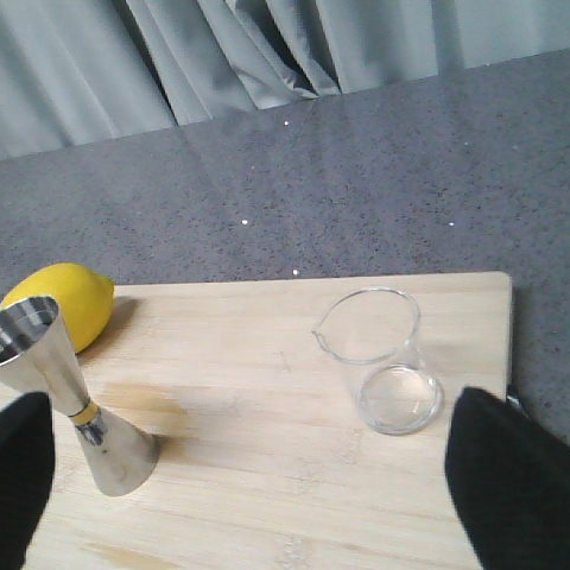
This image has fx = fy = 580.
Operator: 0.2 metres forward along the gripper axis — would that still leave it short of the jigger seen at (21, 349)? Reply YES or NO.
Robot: NO.
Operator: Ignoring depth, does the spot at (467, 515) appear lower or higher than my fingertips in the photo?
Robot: In the photo, the spot at (467, 515) appears lower than the fingertips.
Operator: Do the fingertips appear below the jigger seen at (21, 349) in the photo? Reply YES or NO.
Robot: YES.
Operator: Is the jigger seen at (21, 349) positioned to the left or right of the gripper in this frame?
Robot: It's left for the jigger seen at (21, 349).
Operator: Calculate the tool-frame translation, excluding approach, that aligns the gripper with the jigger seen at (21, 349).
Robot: Go 0.116 metres left and 0.067 metres down.
